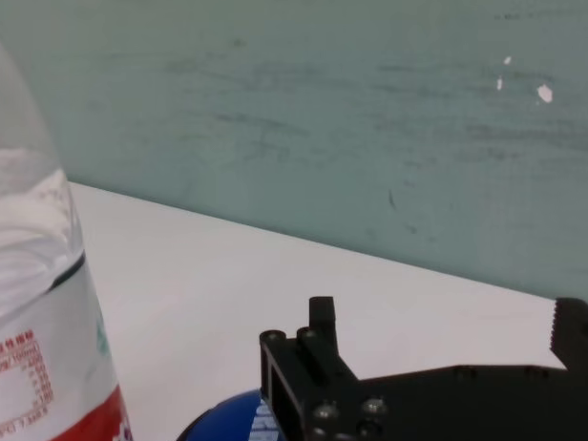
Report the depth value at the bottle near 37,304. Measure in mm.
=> 131
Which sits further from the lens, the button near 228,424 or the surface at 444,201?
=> surface at 444,201
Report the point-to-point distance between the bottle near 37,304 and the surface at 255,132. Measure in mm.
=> 370
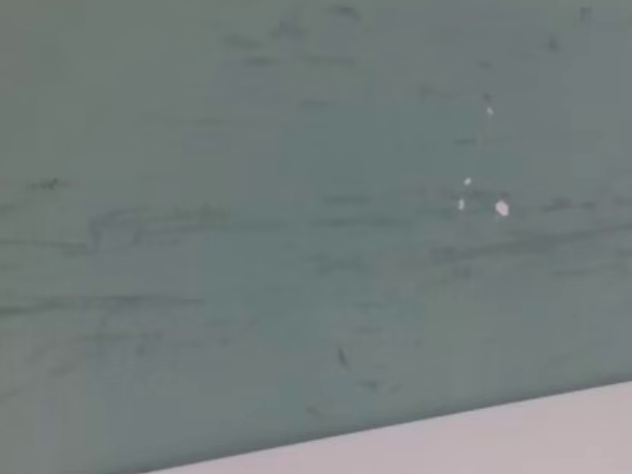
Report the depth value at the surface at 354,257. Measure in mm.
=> 518
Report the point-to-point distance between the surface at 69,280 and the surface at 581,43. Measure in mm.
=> 315
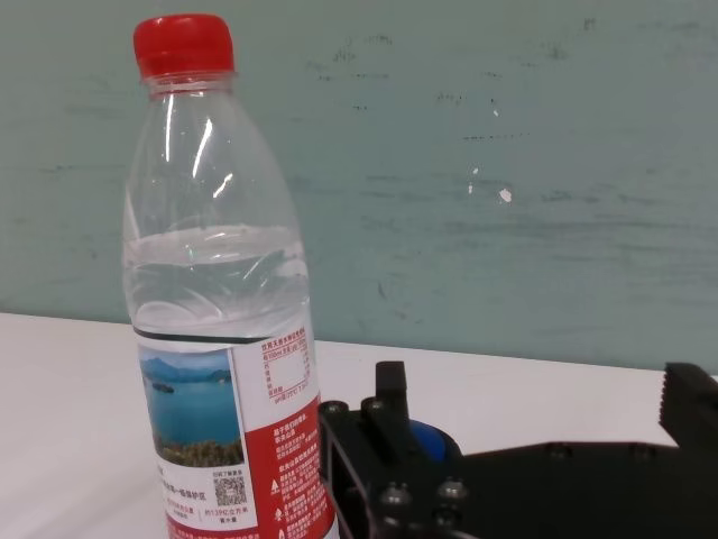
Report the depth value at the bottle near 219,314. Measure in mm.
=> 219
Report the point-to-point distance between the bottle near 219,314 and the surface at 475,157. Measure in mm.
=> 312
